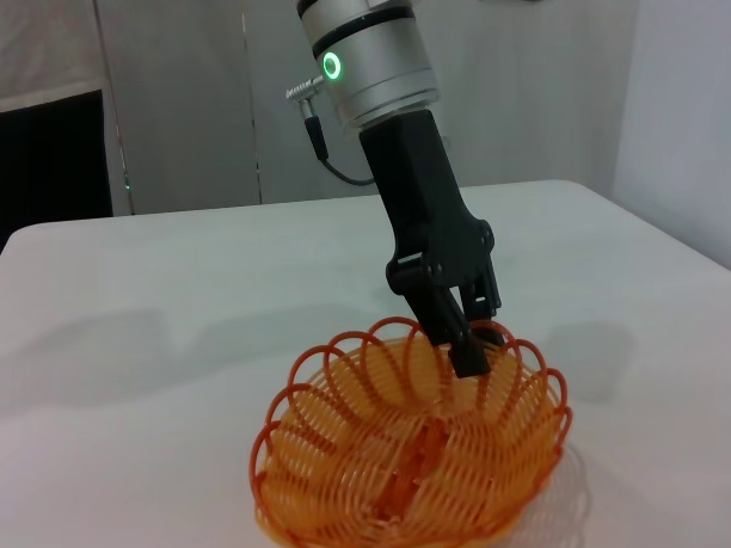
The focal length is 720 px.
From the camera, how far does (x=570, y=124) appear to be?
0.91 meters

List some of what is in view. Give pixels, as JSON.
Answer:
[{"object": "basket", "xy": [403, 455]}]

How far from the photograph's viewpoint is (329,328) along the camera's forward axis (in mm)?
528

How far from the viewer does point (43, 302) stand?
0.56 metres

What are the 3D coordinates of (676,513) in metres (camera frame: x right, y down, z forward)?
(0.157, 0.121, 0.366)

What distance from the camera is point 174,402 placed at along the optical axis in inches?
17.54

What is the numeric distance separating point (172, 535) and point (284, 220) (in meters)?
0.41

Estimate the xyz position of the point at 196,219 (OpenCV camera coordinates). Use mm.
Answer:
(-168, -55, 721)

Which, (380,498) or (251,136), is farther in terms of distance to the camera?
(251,136)

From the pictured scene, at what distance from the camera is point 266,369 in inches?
18.88

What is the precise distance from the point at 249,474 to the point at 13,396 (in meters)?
0.18

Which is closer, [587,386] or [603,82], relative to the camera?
[587,386]

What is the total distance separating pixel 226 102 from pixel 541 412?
5.194 ft

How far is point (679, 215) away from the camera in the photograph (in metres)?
0.71

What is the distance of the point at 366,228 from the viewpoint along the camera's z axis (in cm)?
70.4

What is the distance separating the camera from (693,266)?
63.2 centimetres

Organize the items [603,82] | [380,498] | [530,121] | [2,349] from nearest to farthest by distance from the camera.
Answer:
[380,498] → [2,349] → [603,82] → [530,121]

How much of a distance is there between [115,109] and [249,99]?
322 millimetres
